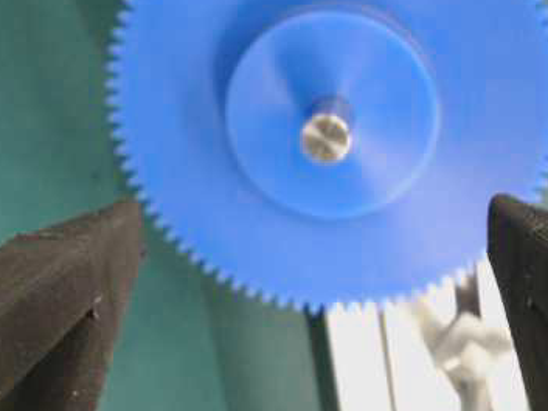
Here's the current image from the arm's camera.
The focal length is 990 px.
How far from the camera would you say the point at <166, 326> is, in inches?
13.3 inches.
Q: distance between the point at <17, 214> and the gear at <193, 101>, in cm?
10.7 centimetres.
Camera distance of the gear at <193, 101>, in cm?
24.7 centimetres.
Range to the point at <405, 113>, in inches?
9.2 inches.
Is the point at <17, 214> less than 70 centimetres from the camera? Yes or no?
Yes.
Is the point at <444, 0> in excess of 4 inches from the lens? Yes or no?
Yes.
